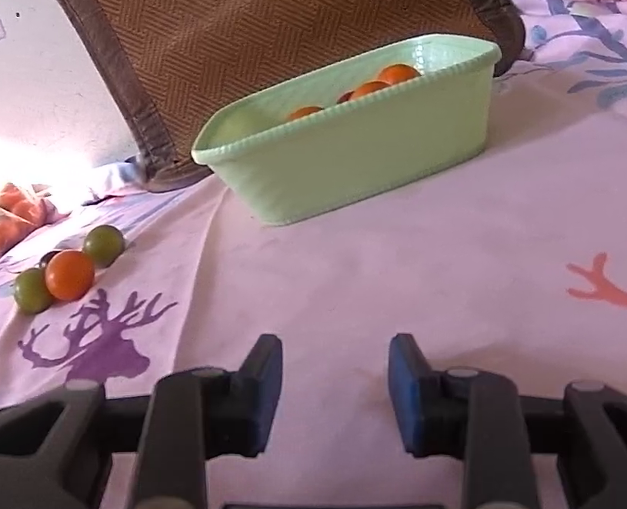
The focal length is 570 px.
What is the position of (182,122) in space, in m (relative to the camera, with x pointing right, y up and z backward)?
(-0.131, 0.130, -0.552)

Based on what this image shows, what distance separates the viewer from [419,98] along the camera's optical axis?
0.872 ft

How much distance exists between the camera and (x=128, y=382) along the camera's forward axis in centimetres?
22.4

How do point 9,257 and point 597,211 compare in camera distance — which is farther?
point 9,257

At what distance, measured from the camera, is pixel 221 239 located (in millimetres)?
322

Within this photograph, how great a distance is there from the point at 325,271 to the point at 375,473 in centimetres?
11.5

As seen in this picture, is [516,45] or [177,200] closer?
[177,200]

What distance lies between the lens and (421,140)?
0.282m

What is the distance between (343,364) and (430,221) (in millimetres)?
91

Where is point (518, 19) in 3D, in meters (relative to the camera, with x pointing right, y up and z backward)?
(0.191, 0.218, -0.480)

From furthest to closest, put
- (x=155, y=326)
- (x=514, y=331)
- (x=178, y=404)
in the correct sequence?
(x=155, y=326)
(x=514, y=331)
(x=178, y=404)

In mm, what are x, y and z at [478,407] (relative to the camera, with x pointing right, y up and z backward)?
(25, -24, -84)

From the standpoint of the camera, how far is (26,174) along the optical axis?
59.2 cm

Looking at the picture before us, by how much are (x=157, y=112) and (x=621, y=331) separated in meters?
0.497

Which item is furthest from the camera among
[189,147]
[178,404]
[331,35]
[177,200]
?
[189,147]

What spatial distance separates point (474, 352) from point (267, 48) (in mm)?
421

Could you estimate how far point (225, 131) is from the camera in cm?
38.5

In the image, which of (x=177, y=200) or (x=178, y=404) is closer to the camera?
(x=178, y=404)

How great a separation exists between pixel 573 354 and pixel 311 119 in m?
0.165

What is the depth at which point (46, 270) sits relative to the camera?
1.081ft

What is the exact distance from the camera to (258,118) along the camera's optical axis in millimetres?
421

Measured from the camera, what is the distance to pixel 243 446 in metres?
0.097

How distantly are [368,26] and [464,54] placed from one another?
0.639 feet
